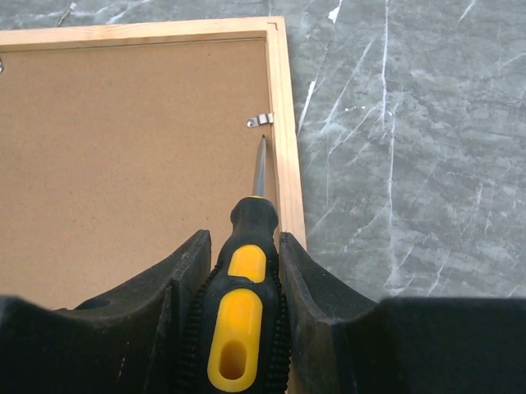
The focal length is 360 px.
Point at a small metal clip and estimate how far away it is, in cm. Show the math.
Location: (265, 119)
Edge pixels: (246, 122), (273, 117)
Size in the image = sqrt((273 - 246)^2 + (122 - 117)^2) = 27 px
Real size ≈ 2.0 cm
Depth = focal length * real size / size in the image = 360 * 2.0 / 27 = 26.7 cm
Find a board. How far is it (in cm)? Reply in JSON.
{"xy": [80, 152], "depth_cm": 25.5}
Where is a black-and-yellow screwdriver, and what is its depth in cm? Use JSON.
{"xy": [235, 336], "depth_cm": 8.9}
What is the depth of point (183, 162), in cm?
25.2
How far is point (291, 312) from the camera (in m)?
0.096
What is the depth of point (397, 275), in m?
0.238
